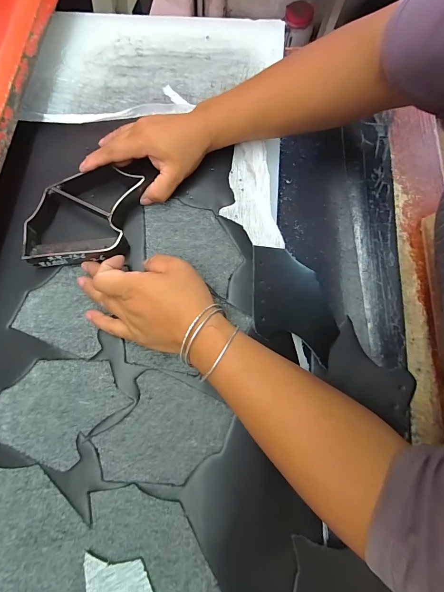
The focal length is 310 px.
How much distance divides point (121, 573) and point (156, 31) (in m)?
0.662

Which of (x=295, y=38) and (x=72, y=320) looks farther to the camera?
(x=295, y=38)

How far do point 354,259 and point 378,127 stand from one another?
0.191m

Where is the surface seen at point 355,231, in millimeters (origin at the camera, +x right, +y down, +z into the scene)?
(164, -83, 390)

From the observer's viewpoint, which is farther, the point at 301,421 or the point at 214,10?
the point at 214,10

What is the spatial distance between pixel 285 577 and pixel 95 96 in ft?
1.914

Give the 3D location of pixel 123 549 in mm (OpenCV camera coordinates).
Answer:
(-90, 224, 289)

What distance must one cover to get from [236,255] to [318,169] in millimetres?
183

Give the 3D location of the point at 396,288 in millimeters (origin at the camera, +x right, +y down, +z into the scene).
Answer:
(195, -12, 363)

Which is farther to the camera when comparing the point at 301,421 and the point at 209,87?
the point at 209,87

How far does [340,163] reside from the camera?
1.346ft

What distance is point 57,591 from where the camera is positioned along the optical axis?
0.281 metres

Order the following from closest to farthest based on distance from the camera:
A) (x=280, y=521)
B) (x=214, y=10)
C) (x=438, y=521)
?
(x=438, y=521)
(x=280, y=521)
(x=214, y=10)

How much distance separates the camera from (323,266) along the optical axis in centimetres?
39.2

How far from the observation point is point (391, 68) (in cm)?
27.8

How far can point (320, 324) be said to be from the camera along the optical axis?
35.5cm

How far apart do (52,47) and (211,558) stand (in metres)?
0.655

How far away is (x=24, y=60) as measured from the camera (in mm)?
325

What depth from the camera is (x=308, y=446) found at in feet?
0.805

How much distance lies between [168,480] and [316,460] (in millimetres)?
145

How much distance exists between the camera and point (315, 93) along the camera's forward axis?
319 millimetres

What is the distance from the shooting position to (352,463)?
239 millimetres

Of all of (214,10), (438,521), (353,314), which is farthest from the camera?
(214,10)
